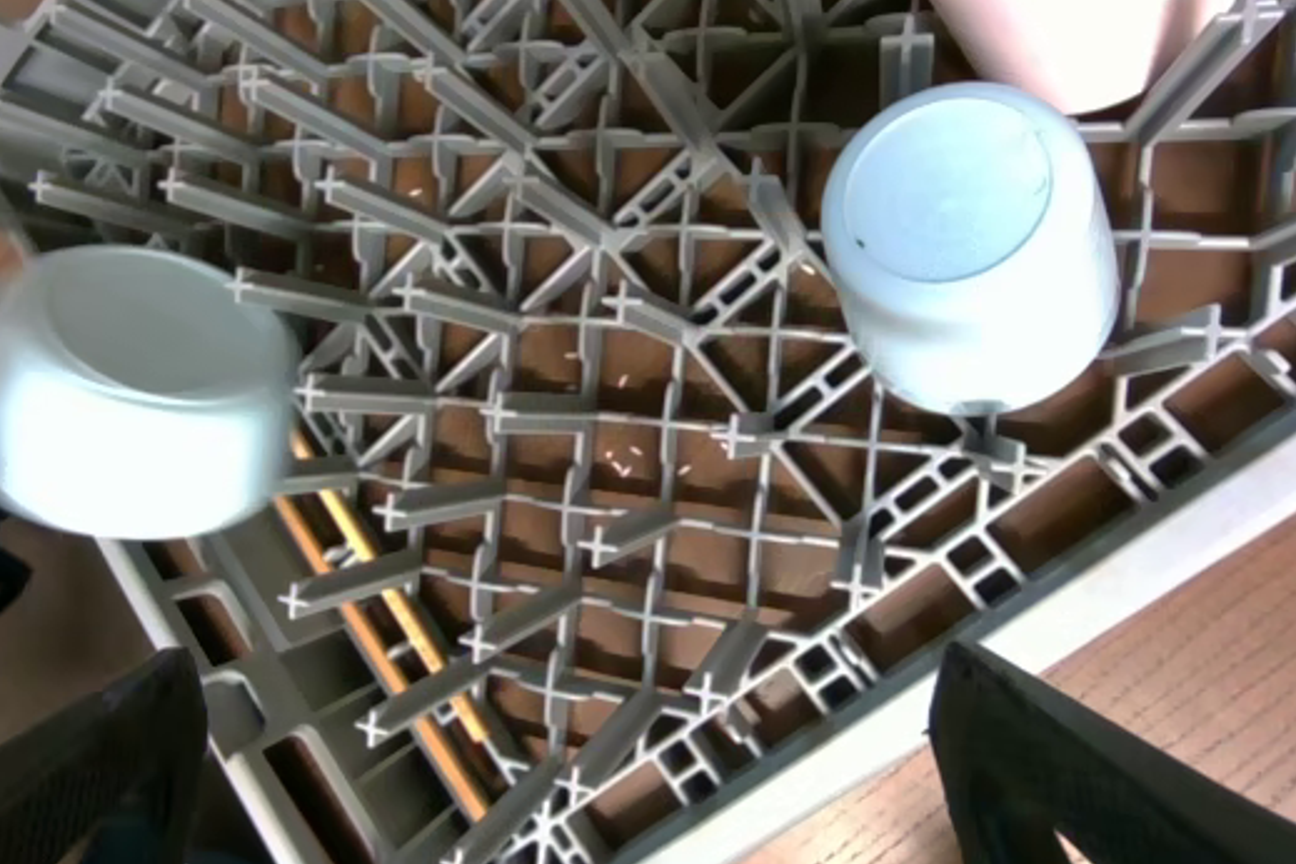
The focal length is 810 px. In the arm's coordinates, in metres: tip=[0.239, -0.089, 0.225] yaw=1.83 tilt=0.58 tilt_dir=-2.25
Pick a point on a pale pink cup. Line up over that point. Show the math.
Pale pink cup: at (1077, 36)
Going straight down, the gripper lands at: (790, 530)
Error right in the picture ≈ 0.082 m
Error up in the picture ≈ 0.143 m
Picture right, in the arm's axes = (cos(yaw), sin(yaw)) = (cos(1.83), sin(1.83)) = (-0.256, 0.967)
Picture up, in the arm's axes = (-sin(yaw), cos(yaw)) = (-0.967, -0.256)
Move = error right * picture right + error up * picture up = 0.082 * (-0.256, 0.967) + 0.143 * (-0.967, -0.256) = (-0.159, 0.043) m
Goal = tip + move = (0.239, -0.089) + (-0.159, 0.043) = (0.080, -0.046) m
Length of the move = sqrt((-0.159)^2 + 0.043^2) = 0.165 m
Already lined up (within 0.02 m)? 0.165 >= 0.02, so no
